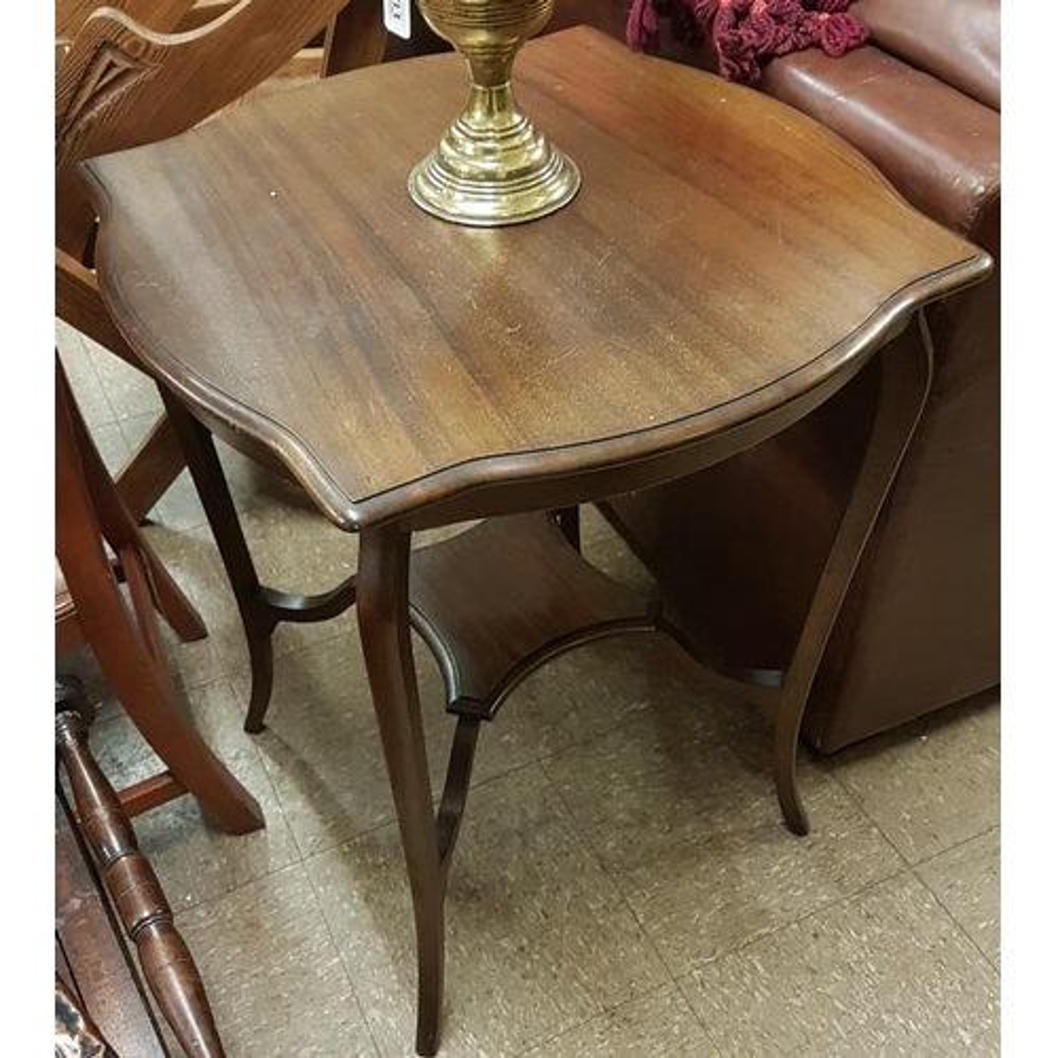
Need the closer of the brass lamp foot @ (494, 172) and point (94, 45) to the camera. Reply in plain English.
Between the brass lamp foot @ (494, 172) and point (94, 45), the lens is nearest to the brass lamp foot @ (494, 172).
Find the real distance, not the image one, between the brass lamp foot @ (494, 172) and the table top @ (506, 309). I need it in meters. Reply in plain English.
As the crow flies, the brass lamp foot @ (494, 172) to the table top @ (506, 309) is 0.15 metres.
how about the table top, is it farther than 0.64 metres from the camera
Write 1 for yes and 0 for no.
1
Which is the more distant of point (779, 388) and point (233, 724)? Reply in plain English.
Measured from the camera, the farther of point (779, 388) and point (233, 724) is point (233, 724).
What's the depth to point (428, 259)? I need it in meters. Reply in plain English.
From the lens, point (428, 259) is about 1.28 metres away.
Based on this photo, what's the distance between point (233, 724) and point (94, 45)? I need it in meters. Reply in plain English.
Taking depth into account, point (233, 724) and point (94, 45) are 0.71 metres apart.
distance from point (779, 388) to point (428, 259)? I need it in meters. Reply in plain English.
The real-world distance between point (779, 388) and point (428, 259) is approximately 0.30 metres.
